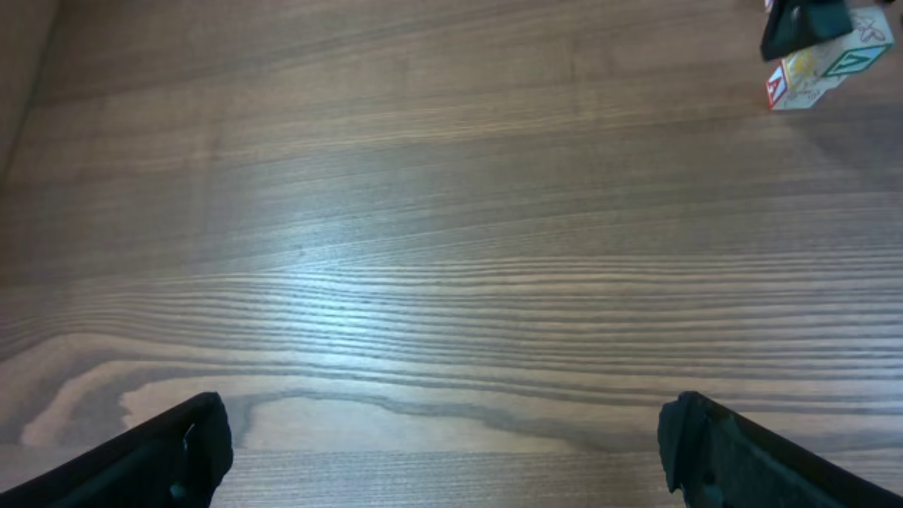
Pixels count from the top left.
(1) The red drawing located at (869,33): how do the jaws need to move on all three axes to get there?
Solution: 27.7 centimetres to the right / 7.2 centimetres up / 26.7 centimetres forward
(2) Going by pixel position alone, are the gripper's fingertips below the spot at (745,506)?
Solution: no
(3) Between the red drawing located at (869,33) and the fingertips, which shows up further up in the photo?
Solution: the red drawing located at (869,33)
